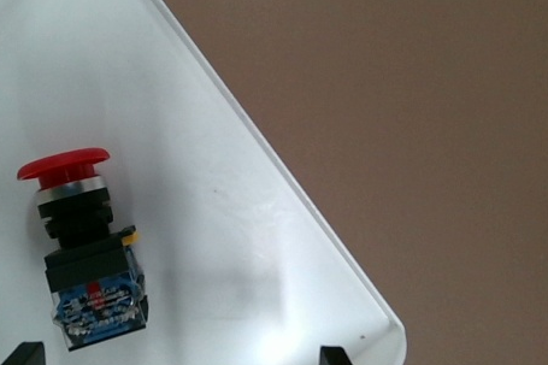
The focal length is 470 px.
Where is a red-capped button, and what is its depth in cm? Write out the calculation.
Location: (71, 166)
Opposite edges: (23, 179), (108, 156)
Size in pixels = √((108 - 23)² + (179 - 156)²) = 88 px
Actual size ≈ 3.7 cm
Distance from the camera = focal length · actual size / size in pixels = 470 · 3.7 / 88 = 19.8 cm
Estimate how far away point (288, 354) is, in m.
0.224
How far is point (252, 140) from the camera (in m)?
0.226
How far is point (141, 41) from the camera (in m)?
0.225
